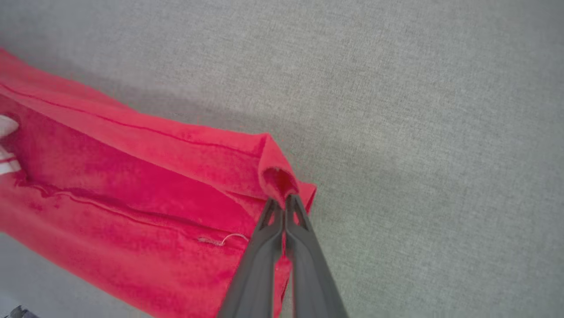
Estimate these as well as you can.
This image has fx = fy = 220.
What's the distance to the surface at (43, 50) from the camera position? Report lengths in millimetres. 218 mm
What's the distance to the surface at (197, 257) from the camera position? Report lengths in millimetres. 163 mm
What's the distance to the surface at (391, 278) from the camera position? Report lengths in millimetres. 156 mm
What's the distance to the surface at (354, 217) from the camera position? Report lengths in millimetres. 163 mm
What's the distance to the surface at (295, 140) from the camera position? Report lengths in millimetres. 173 mm
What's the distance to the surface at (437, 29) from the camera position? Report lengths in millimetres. 184 mm
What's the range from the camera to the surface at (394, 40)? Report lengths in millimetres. 183 mm
